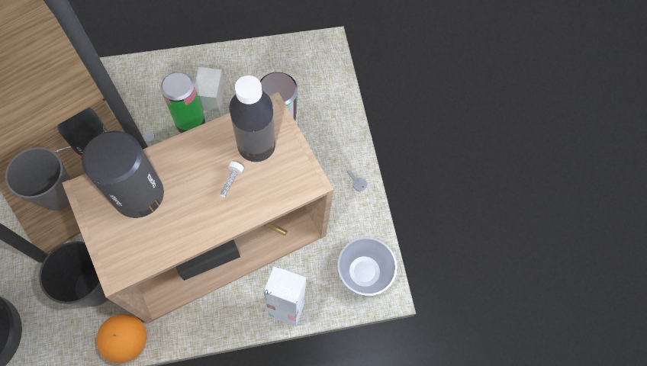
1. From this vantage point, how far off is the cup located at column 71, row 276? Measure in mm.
878 mm.
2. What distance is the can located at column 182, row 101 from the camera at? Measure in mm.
892 mm.
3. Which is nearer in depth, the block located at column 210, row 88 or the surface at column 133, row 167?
The surface at column 133, row 167.
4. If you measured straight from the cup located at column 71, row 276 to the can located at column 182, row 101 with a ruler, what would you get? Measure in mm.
326 mm.
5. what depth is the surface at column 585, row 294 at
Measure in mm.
1576 mm.
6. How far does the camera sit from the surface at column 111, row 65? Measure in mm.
1056 mm.
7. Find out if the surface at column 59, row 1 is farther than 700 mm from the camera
No.
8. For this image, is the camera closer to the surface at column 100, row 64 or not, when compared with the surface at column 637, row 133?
Yes.
